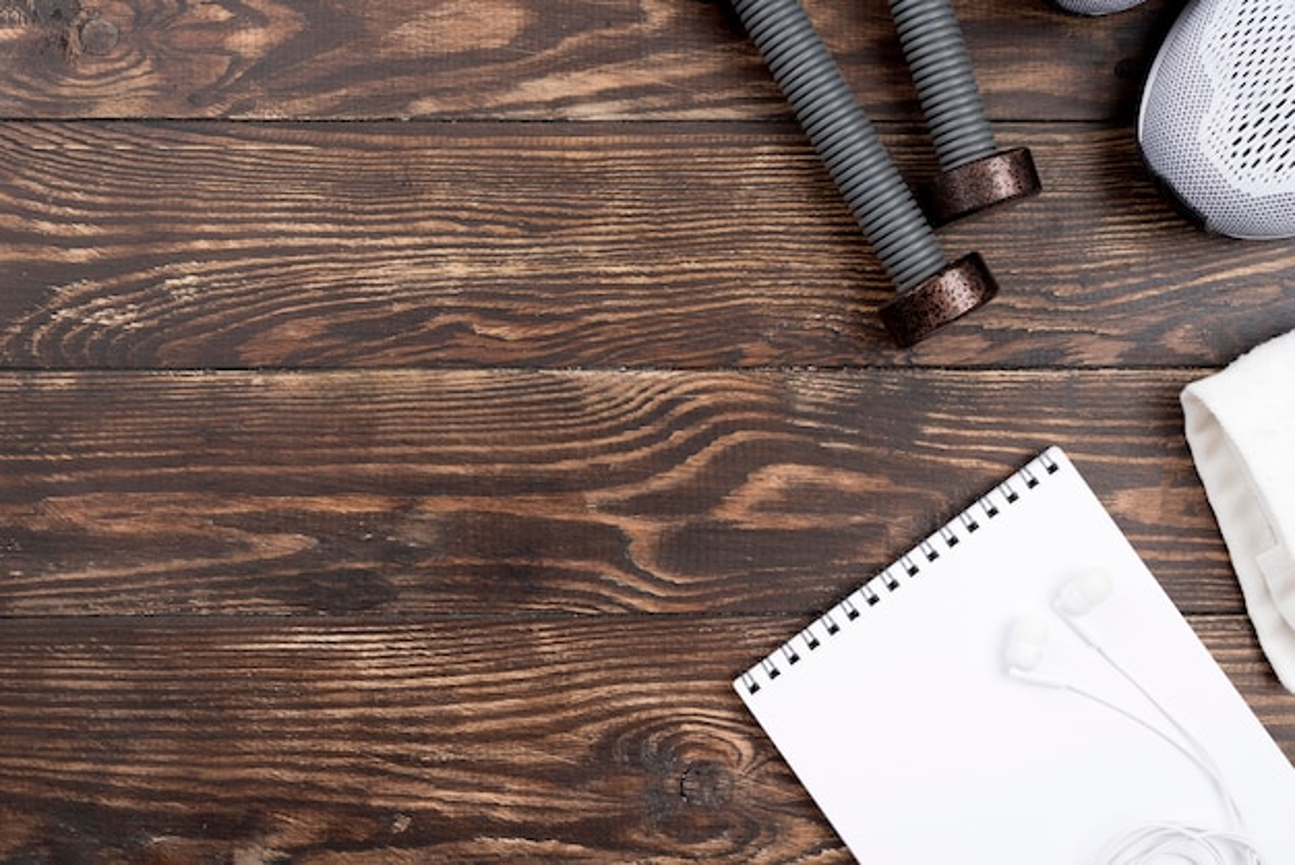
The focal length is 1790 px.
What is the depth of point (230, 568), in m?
0.685
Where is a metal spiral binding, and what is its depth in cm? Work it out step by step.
Pixel: (898, 574)
Edges: (745, 685), (1051, 458)
Apparent size = √((1051 - 745)² + (685 - 458)²) = 381 px
True size ≈ 14.5 cm
Distance from the camera = focal length × true size / apparent size = 1790 × 14.5 / 381 = 68.1 cm
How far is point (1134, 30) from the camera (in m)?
0.685
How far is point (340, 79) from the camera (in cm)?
68.8
